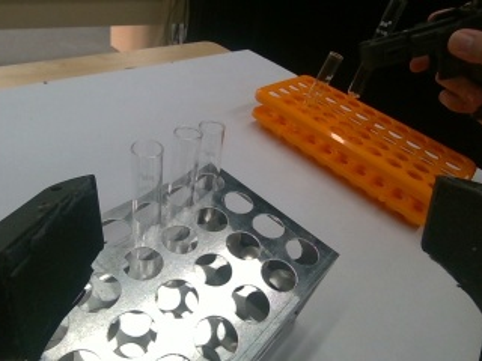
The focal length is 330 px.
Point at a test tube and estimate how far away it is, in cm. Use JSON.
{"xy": [146, 148], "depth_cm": 15.6}
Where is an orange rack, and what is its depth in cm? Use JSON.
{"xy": [390, 160], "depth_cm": 33.6}
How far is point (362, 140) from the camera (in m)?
0.354
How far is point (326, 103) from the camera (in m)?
0.411
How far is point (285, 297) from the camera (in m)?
0.157
